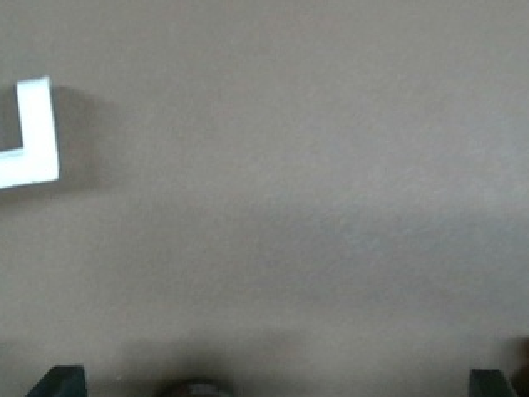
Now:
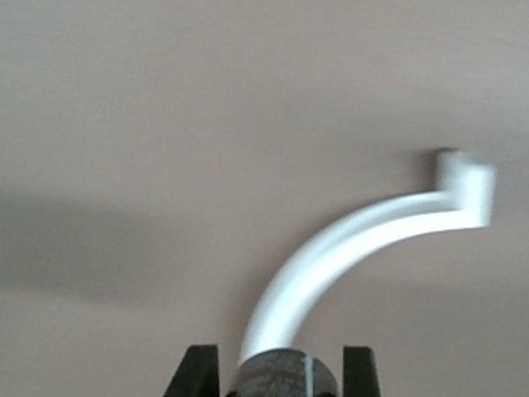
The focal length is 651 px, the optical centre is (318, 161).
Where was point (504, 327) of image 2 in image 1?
[176, 345]
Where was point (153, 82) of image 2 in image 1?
out of view
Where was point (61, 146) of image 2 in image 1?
out of view
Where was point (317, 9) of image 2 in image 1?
out of view
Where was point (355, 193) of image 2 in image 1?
out of view
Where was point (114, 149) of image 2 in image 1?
out of view
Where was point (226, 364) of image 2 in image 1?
out of view
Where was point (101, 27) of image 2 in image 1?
out of view
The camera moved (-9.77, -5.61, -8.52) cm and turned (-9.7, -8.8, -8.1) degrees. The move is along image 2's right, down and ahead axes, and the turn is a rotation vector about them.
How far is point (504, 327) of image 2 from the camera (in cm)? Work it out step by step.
In image 1: (176, 345)
Lens distortion: small
Without the rotation = (176, 345) rotated by (9.7, 8.8, 8.1) degrees = (265, 214)
Disparity in x = 265 - 504 = -239 px
Pixels from centre = 265 - 318 = -53 px
Depth = (focal length × move right - pixels from centre × move ahead) / disparity = (651 × (-9.77) - (-53) × (-8.52)) / (-239) = (-6360.27 - 451.56) / (-239) = -6811.83 / (-239) = 28.5 cm
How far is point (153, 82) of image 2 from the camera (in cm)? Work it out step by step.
In image 1: out of view, so can't triangulate
Depth by eye ≈ 24.7 cm
